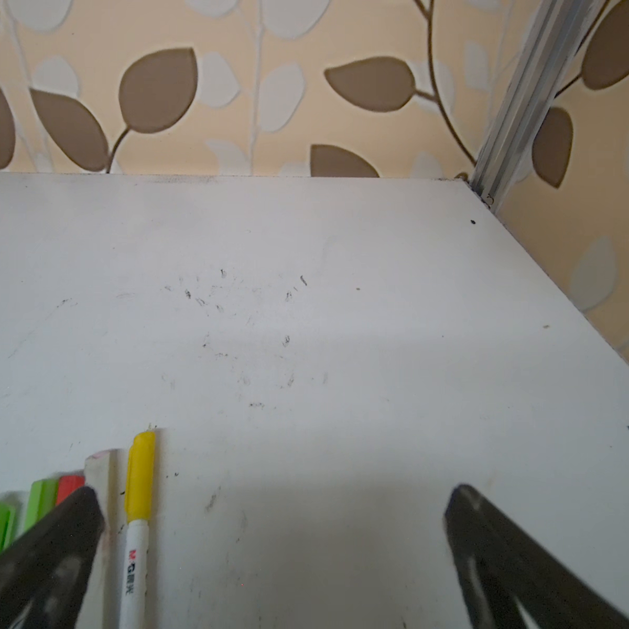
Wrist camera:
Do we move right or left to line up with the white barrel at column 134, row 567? left
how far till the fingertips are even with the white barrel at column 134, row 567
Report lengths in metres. 0.03
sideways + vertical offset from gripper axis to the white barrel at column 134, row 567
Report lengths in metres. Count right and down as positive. [-0.06, 0.08]
